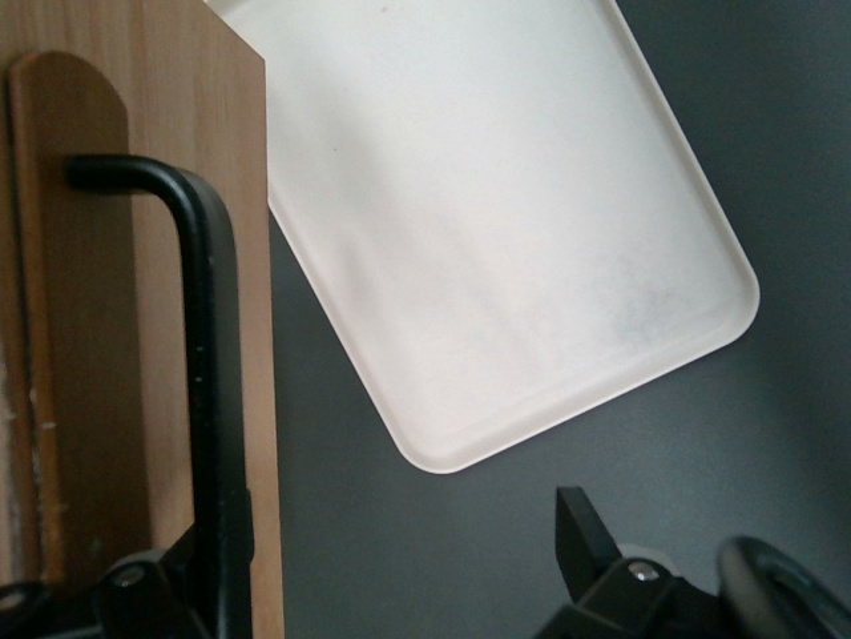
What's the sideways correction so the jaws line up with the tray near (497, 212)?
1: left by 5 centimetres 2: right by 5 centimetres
2
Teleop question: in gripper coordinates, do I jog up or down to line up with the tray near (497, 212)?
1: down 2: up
2
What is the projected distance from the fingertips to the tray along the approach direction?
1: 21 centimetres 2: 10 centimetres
1
